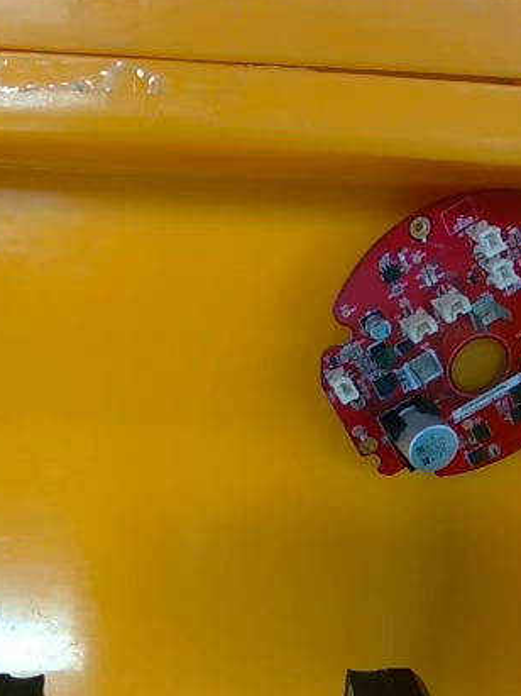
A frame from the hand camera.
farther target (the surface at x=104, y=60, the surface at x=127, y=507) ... The surface at x=127, y=507
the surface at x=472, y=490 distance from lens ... 23.1 centimetres
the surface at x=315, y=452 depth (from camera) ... 22.0 centimetres
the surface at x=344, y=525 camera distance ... 22.8 centimetres
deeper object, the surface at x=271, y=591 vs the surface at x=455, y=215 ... The surface at x=271, y=591
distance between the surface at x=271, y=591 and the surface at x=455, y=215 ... 13.7 centimetres
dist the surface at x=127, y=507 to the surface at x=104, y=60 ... 14.0 centimetres
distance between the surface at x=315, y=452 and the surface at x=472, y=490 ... 5.7 centimetres
